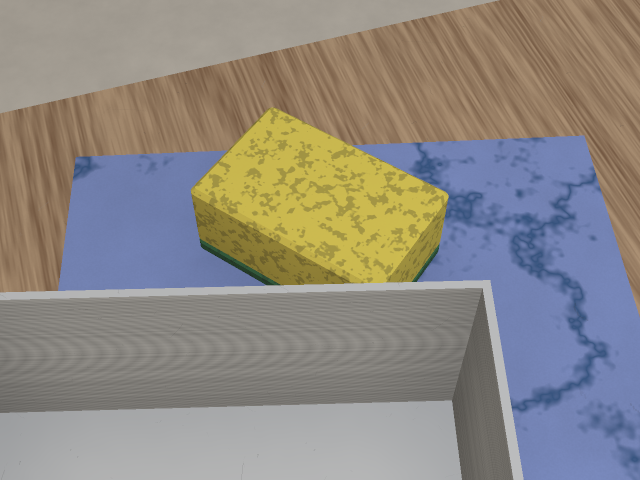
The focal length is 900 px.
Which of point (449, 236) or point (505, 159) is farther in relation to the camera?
point (505, 159)

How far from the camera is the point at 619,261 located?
395mm

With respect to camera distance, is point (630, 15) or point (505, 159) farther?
point (630, 15)

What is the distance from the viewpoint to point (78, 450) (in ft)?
1.118

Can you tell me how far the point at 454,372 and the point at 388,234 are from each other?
59 millimetres

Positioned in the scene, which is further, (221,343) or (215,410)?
(215,410)

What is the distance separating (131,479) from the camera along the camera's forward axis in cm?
33.4

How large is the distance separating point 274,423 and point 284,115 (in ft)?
0.431

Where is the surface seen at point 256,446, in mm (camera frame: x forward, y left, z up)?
(342, 24, -78)

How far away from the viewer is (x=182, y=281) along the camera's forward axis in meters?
0.389

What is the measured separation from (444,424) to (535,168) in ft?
0.465

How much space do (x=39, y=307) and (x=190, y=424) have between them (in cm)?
8.6

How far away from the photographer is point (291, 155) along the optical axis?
1.236 feet

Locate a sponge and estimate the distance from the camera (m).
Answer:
(315, 209), 0.360 m

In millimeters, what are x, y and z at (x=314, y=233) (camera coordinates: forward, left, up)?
(353, 2, 3)

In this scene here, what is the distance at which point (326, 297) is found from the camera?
0.947ft

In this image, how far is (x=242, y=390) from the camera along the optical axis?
0.340 m

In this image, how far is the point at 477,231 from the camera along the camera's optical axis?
405mm
